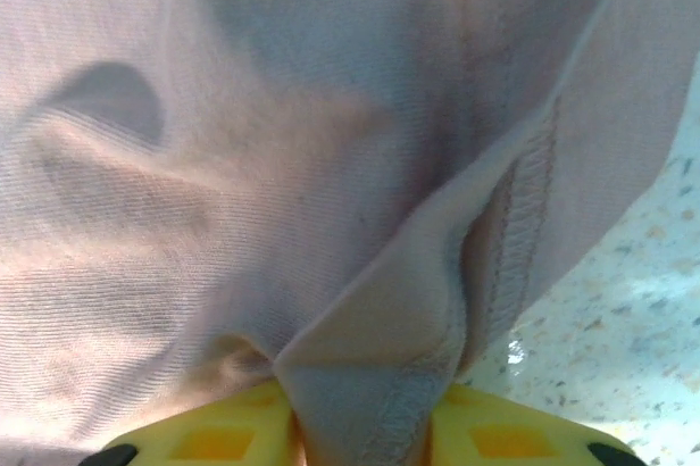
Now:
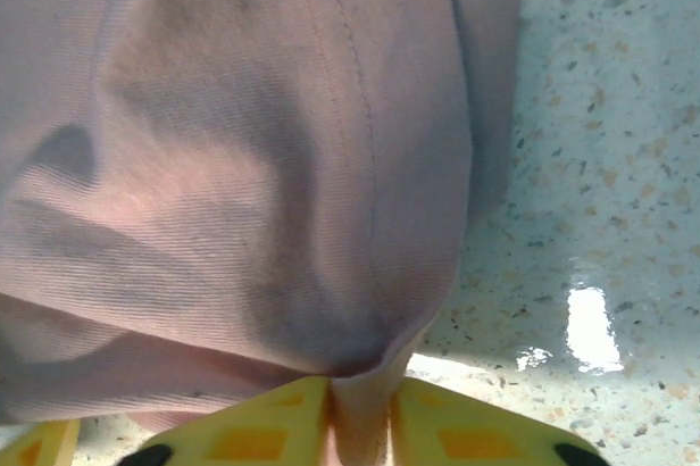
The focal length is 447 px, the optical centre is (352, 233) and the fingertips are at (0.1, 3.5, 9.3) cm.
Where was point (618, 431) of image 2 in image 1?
[676, 448]
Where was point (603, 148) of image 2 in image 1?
out of view
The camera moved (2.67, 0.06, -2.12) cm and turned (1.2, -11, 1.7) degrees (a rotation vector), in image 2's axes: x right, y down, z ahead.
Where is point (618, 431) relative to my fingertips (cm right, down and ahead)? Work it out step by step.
Same point in image 1: (676, 448)
Lens distortion: small
With the camera's turn undone = (676, 448) rotated by (-1.2, 11, -1.7) degrees = (844, 489)
Parallax in x = 844 - 618 = 226 px
Pixels from centre = 844 - 352 = 492 px
Depth = (focal length · move right - pixels from centre · move ahead) / parallax = (447 · 2.67 - 492 · (-2.12)) / 226 = (1193.49 - (-1043.04)) / 226 = 2236.53 / 226 = 9.9 cm
Right of the camera = (x - centre x) · depth / focal length = (618 - 352) · 9.9 / 447 = 5.9 cm
Down from the camera = (y - centre y) · depth / focal length = (431 - 233) · 9.9 / 447 = 4.4 cm
Offset = (right, down, depth) - fingertips = (5.9, 4.4, 9.9) - (0.1, 3.5, 9.3) = (5.8, 0.9, 0.6) cm
Between the fingers? no
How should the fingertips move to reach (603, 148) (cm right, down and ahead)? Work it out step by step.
Same point in image 1: out of view, so can't triangulate
Estimated depth ≈ 8.3 cm
Right of the camera = (x - centre x) · depth / focal length = (603 - 352) · 8.3 / 447 = 4.7 cm
Down from the camera = (y - centre y) · depth / focal length = (148 - 233) · 8.3 / 447 = -1.6 cm
Offset = (right, down, depth) - fingertips = (4.7, -1.6, 8.3) - (0.1, 3.5, 9.3) = (4.6, -5.1, -1.0) cm
Between the fingers? no
